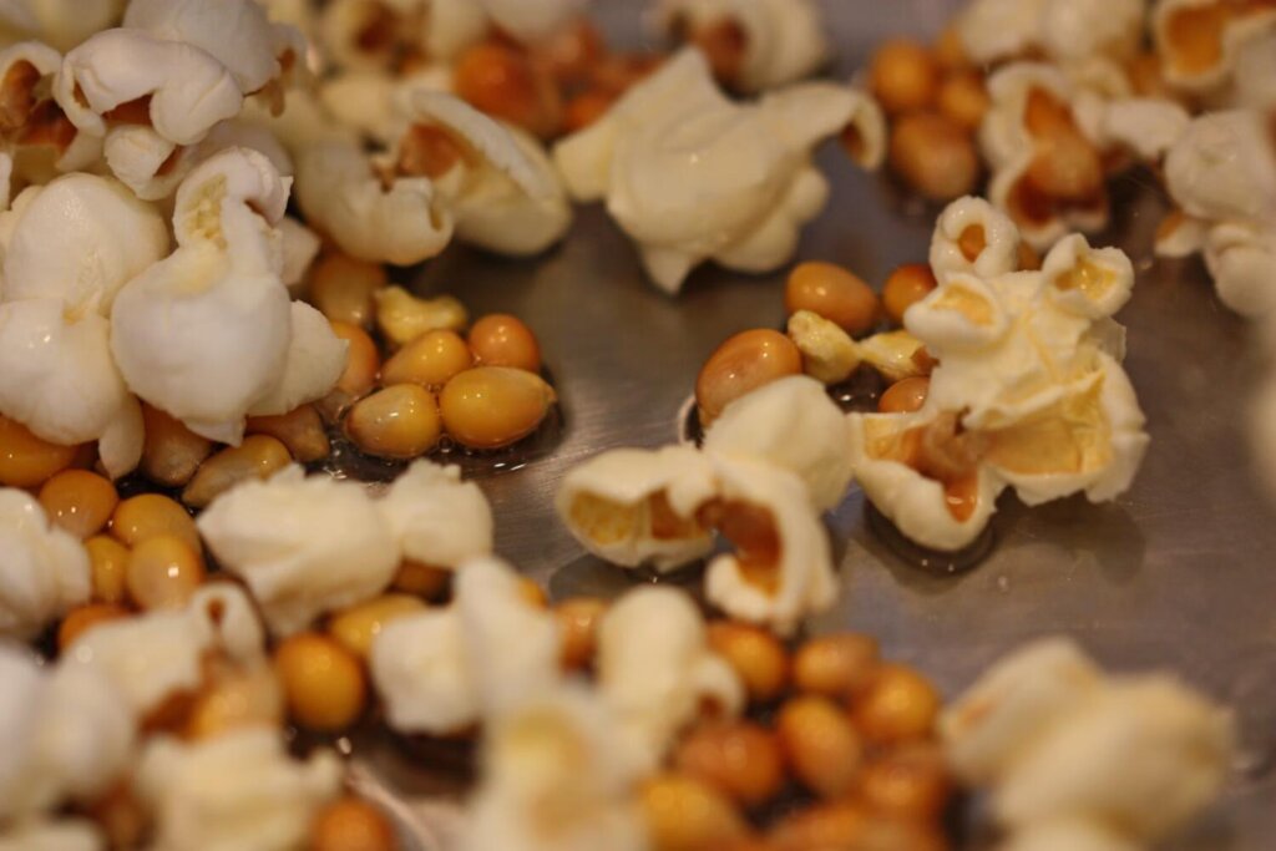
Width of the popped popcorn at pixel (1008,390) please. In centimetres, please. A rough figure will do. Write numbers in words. two centimetres
